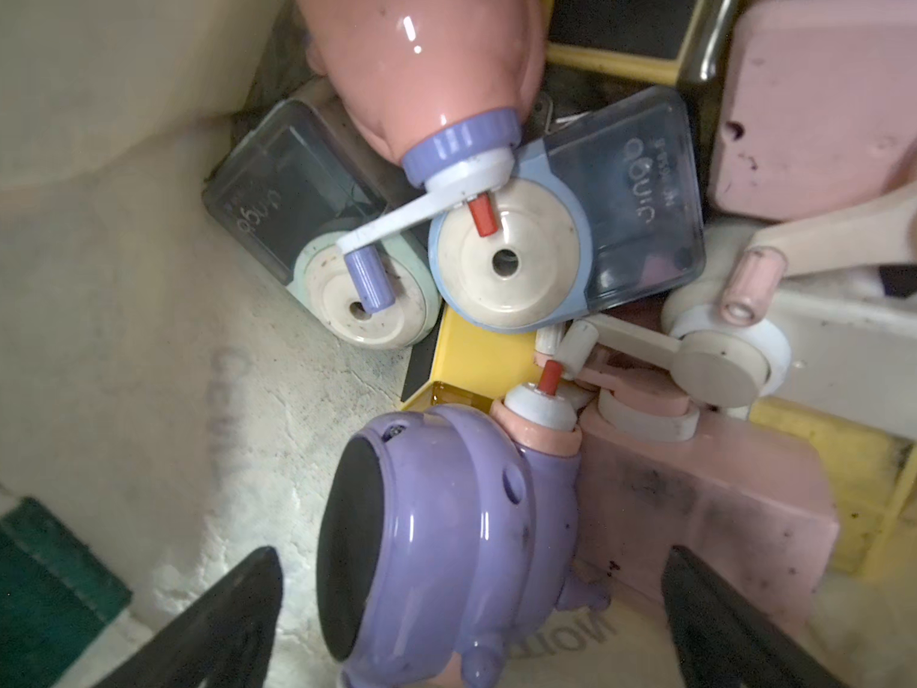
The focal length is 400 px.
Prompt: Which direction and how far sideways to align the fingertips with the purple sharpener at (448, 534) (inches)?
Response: 0.3in to the left

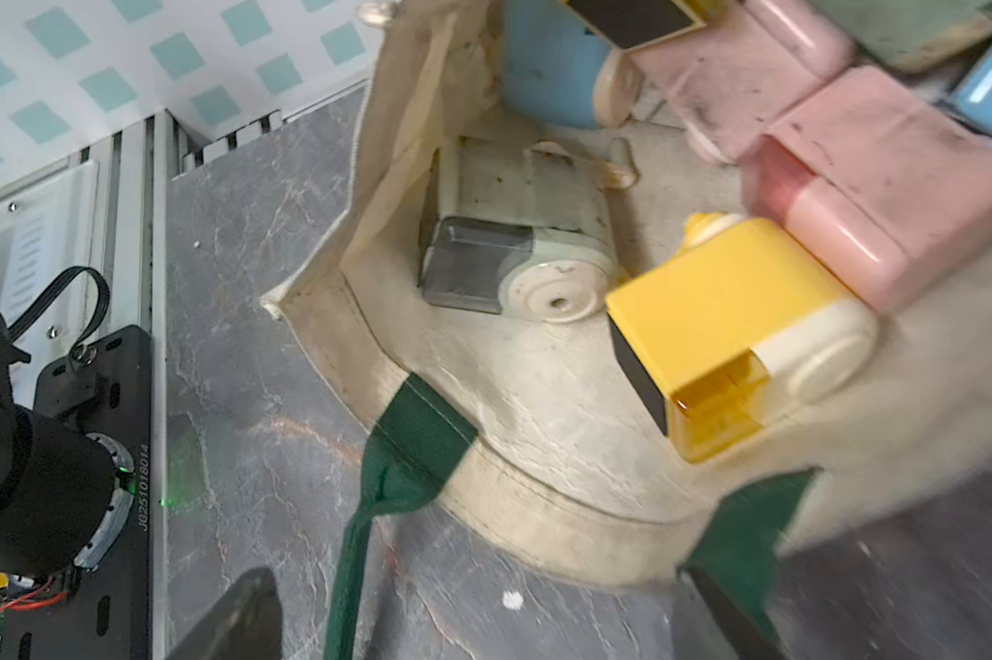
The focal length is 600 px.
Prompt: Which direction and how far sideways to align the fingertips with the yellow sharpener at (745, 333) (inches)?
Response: 3.7in to the right

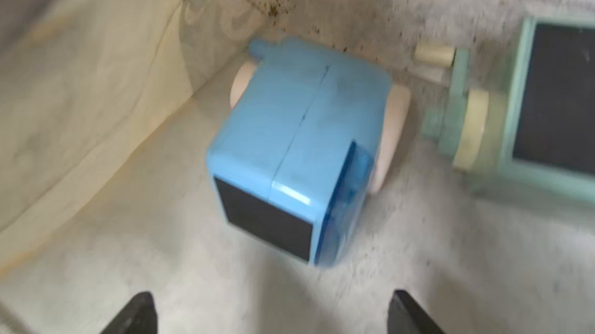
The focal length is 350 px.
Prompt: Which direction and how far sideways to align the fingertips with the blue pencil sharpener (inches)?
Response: 0.3in to the right

